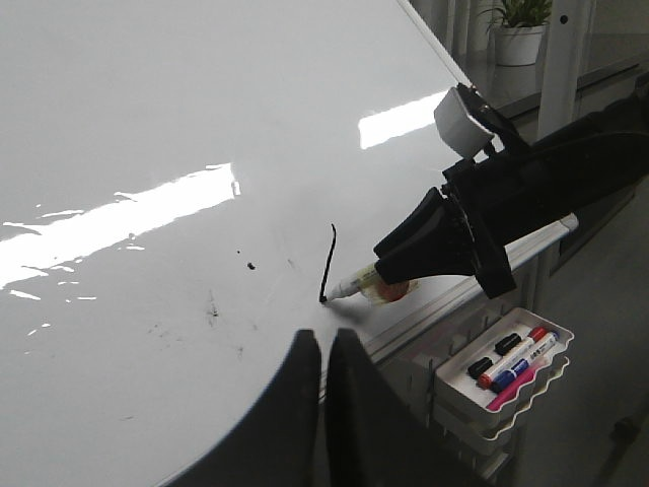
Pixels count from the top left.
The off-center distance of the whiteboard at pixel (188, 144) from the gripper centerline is 117 mm left.
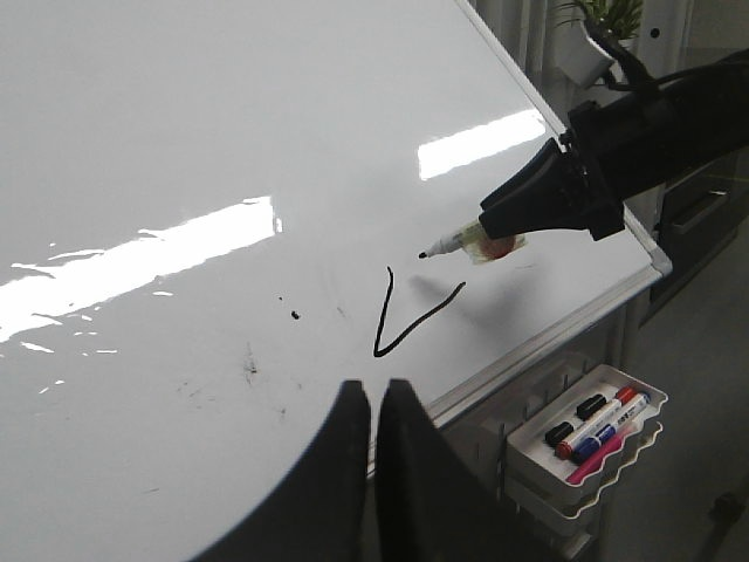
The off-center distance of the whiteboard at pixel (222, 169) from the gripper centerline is 114 mm left.
